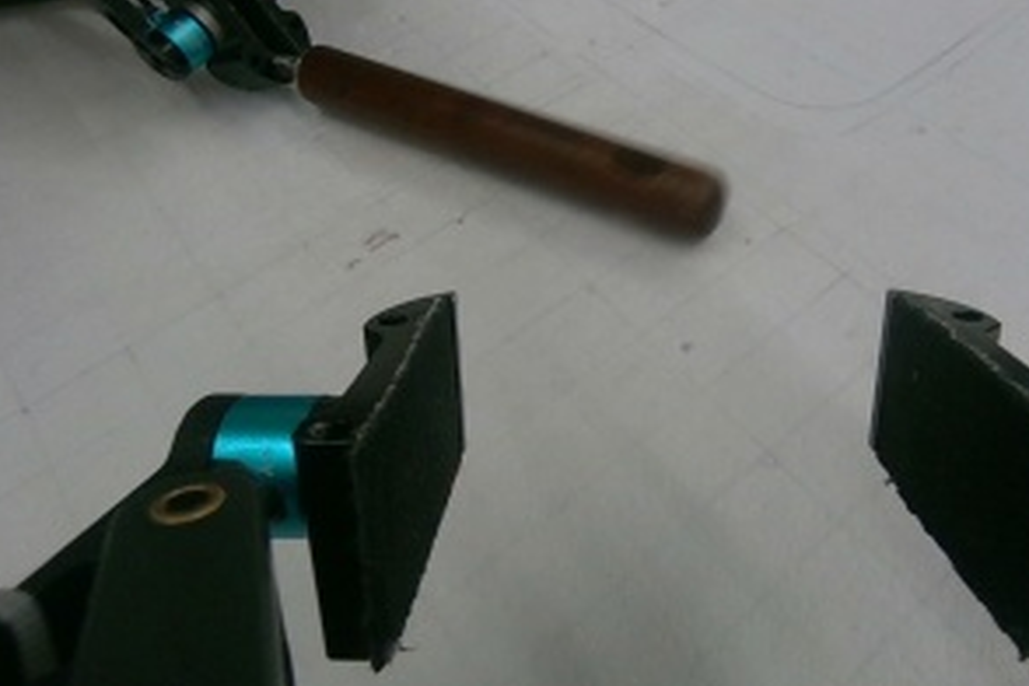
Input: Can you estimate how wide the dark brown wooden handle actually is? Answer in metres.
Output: 0.015
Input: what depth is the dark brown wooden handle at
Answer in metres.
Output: 0.187
